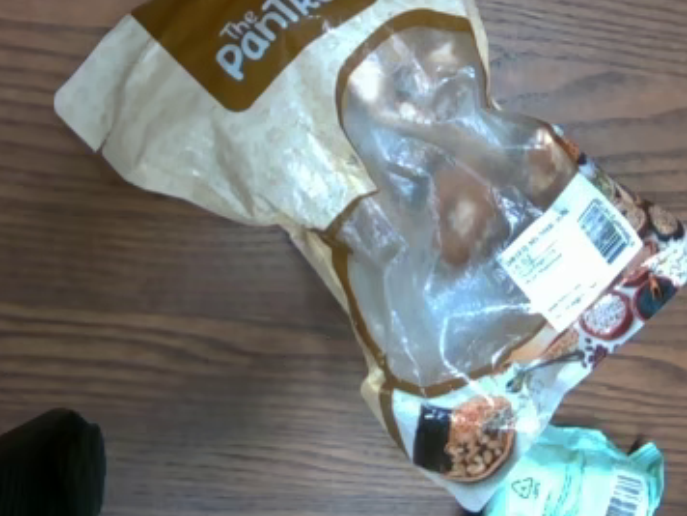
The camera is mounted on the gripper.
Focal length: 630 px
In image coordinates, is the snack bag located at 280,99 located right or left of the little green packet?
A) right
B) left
B
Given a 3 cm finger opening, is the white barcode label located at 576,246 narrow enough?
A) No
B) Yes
A
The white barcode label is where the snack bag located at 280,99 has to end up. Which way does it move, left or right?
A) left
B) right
B
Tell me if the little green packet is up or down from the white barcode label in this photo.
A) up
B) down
B
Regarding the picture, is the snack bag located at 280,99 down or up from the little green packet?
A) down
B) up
B
